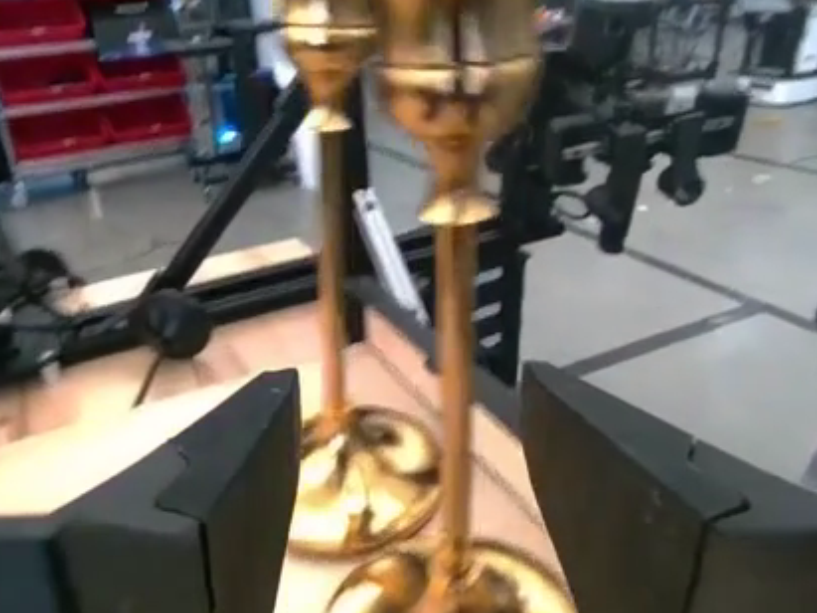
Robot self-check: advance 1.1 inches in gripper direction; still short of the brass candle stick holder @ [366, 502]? Yep.
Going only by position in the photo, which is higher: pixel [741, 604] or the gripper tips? The gripper tips.
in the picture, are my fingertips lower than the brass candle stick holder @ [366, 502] Nope.
